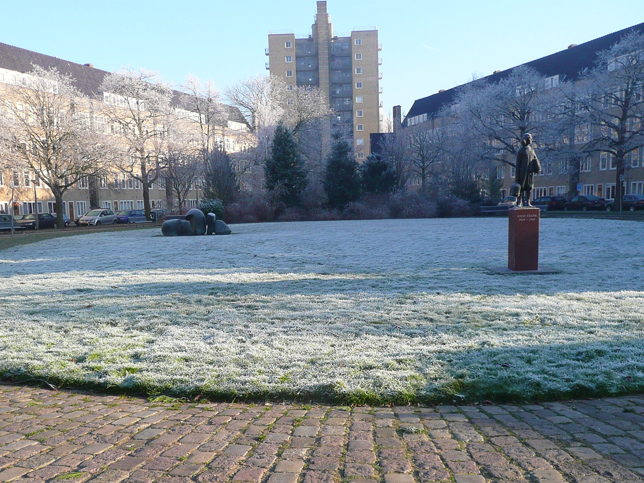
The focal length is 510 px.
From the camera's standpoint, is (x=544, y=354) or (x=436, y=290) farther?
(x=436, y=290)

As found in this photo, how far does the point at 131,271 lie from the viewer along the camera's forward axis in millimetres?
11572

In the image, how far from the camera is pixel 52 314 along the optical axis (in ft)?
23.4

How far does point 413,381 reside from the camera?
4415 millimetres

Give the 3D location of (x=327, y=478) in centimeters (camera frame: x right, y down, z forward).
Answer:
(3, 134, 288)

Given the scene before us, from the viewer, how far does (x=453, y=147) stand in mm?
55688

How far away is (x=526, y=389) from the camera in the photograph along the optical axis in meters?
4.31

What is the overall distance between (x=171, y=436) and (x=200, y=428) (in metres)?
0.22

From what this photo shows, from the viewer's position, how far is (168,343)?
560 cm

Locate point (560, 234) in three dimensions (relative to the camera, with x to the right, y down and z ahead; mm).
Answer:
(9037, -250, 19777)

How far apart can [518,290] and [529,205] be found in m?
3.43

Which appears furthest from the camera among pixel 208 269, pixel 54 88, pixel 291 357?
pixel 54 88

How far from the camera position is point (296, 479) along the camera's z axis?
2.88m

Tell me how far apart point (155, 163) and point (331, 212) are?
58.5 feet

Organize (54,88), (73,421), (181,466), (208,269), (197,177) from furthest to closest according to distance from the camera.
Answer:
(197,177)
(54,88)
(208,269)
(73,421)
(181,466)

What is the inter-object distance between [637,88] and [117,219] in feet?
149

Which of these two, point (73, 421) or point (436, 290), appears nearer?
point (73, 421)

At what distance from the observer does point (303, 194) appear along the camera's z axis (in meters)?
41.2

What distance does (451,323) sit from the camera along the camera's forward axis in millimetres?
6359

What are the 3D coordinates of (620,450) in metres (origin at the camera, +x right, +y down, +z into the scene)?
(1.86, 1.31, 3.27)

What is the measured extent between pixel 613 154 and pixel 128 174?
40.9 m

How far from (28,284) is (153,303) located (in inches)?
156

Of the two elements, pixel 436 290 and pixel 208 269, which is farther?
pixel 208 269
